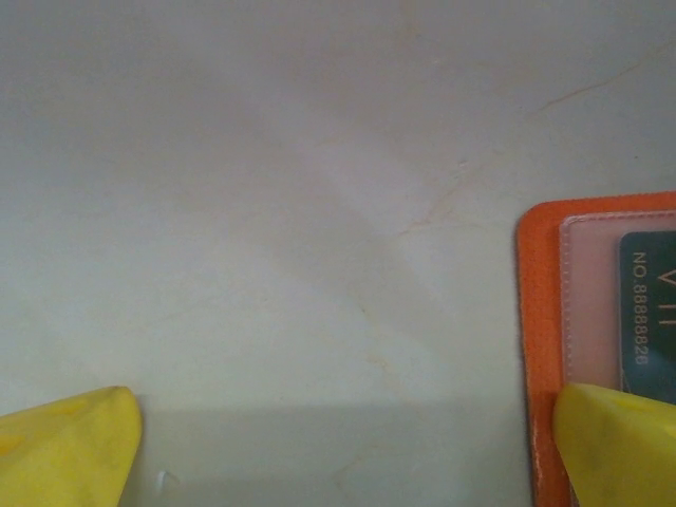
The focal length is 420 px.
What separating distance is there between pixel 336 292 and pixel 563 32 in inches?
3.29

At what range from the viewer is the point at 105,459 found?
0.083 metres

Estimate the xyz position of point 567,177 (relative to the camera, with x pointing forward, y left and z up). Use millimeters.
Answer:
(99, -55, 18)

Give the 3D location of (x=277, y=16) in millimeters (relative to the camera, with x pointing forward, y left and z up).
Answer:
(99, 15, 57)

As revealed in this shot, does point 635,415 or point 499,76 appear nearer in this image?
point 635,415

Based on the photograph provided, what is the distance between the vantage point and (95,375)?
0.317ft

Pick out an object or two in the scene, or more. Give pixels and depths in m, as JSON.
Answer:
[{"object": "dark card", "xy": [650, 318], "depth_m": 0.094}]

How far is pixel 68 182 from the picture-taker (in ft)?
0.319

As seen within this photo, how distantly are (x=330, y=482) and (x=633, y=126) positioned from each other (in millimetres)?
112

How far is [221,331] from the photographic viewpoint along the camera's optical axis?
3.82 inches

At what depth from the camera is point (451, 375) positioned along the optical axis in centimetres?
9.8

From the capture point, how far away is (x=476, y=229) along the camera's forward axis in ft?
0.323

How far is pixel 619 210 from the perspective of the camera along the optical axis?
0.322 feet

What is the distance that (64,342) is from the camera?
3.80 inches

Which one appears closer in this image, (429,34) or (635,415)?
(635,415)

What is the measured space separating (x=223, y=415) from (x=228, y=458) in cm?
1.0

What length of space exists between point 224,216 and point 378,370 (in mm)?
51
